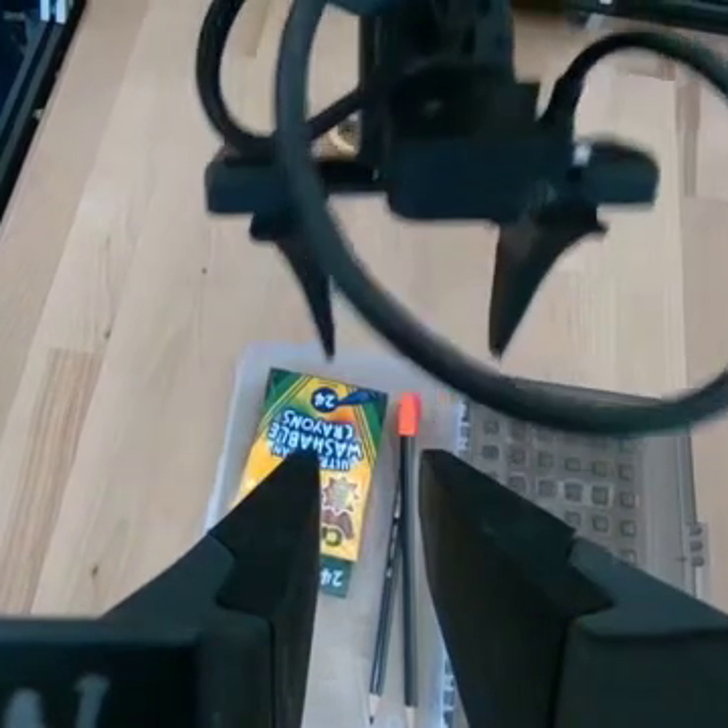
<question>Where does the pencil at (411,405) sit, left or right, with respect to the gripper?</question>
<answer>right</answer>
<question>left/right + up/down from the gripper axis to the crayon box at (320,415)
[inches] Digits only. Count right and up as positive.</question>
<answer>(-0.1, -4.1)</answer>
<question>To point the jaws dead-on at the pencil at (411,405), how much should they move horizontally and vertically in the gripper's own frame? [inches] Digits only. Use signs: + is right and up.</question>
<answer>(2.1, -4.2)</answer>
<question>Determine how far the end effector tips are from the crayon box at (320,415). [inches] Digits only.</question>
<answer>10.2</answer>
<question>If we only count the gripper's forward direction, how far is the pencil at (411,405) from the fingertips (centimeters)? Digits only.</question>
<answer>26.0</answer>
